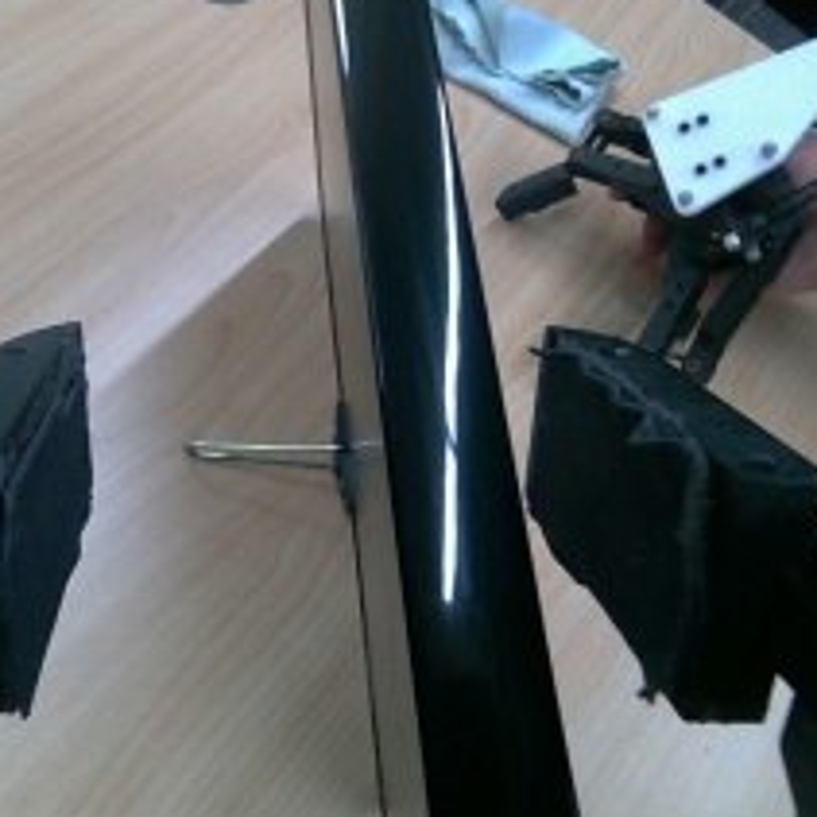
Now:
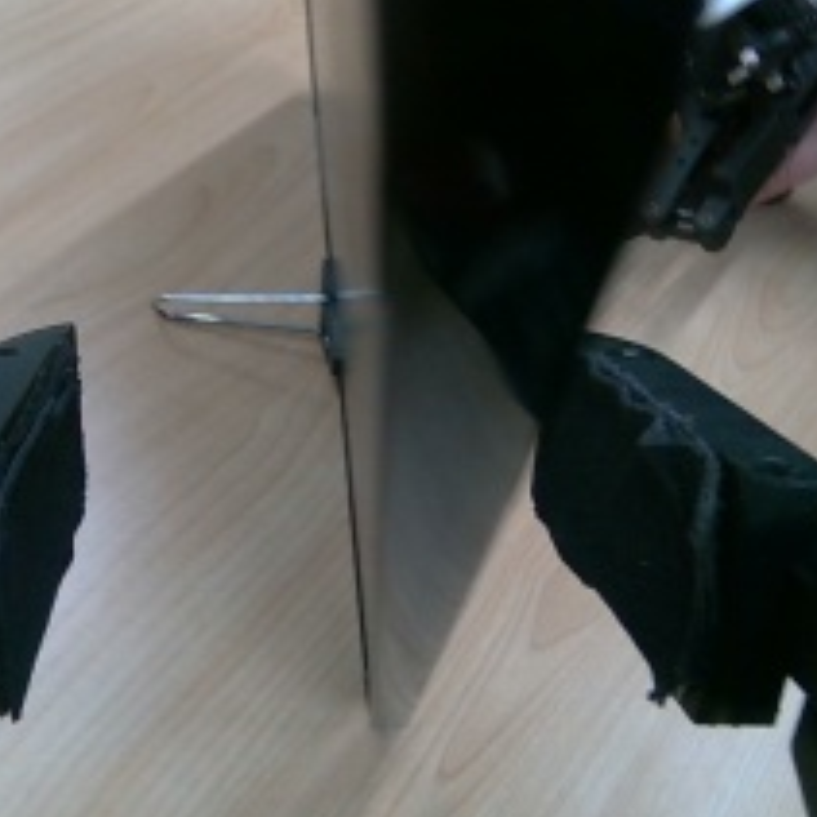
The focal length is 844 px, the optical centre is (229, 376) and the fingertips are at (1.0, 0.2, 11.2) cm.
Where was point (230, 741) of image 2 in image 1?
out of view
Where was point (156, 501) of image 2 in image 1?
[196, 634]
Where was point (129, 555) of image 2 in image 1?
[175, 686]
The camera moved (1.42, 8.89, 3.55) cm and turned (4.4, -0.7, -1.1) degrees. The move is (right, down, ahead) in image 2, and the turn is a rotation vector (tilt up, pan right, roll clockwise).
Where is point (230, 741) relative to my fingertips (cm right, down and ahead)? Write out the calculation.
In image 1: out of view, so can't triangulate
Depth ≈ 27.3 cm
Right of the camera = (x − centre x) × depth / focal length = (230 − 229) × 27.3 / 844 = 0.0 cm
Down from the camera = (y − centre y) × depth / focal length = (741 − 376) × 27.3 / 844 = 11.8 cm
From the fingertips = (right, down, depth) − fingertips = (0.0, 11.8, 27.3) − (1.0, 0.2, 11.2) = (-1.0, 11.6, 16.1) cm
If I closed now, would that point be between the fingertips? no
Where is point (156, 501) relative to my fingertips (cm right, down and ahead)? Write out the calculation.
In image 1: (196, 634)
Lens distortion: small
Corrected for the turn = (196, 634) rotated by (-4.4, 0.7, 1.1) degrees = (200, 706)
Parallax in y = 706 − 501 = 205 px
Pixels from centre = 706 − 376 = 330 px
Depth = (focal length × move down − pixels from centre × move ahead) / parallax = (844 × 8.89 − 330 × 3.55) / 205 = (7503.16 − 1171.5) / 205 = 6331.66 / 205 = 30.9 cm
Right of the camera = (x − centre x) × depth / focal length = (156 − 229) × 30.9 / 844 = -2.7 cm
Down from the camera = (y − centre y) × depth / focal length = (501 − 376) × 30.9 / 844 = 4.6 cm
From the fingertips = (right, down, depth) − fingertips = (-2.7, 4.6, 30.9) − (1.0, 0.2, 11.2) = (-3.7, 4.4, 19.7) cm
If I closed now, would that point be between the fingertips? no
